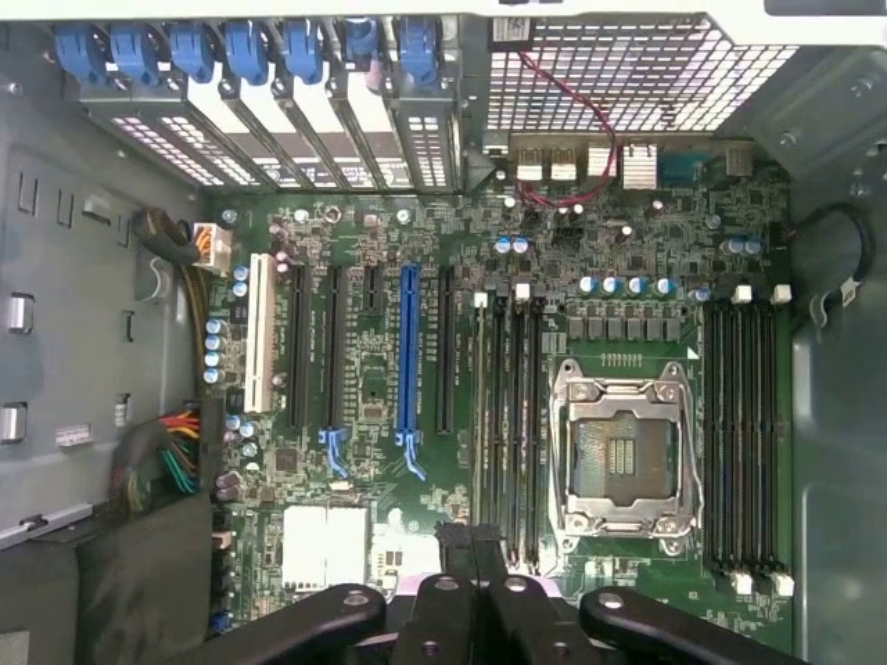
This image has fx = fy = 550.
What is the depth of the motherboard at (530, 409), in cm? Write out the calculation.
Real size: about 30.6 cm
Edges: (229, 413), (789, 407)
Size in pixels = sqrt((789 - 229)^2 + (413 - 407)^2) = 560 px
Distance from the camera = focal length * real size / size in pixels = 550 * 30.6 / 560 = 30.1 cm
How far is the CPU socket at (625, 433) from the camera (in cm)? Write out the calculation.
Real size: about 8.4 cm
Edges: (625, 378), (625, 536)
Size in pixels = 536 - 378 = 158 px
Distance from the camera = focal length * real size / size in pixels = 550 * 8.4 / 158 = 29.2 cm
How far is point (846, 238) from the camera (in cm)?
25.1
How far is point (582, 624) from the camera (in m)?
0.091
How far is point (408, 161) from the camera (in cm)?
26.2
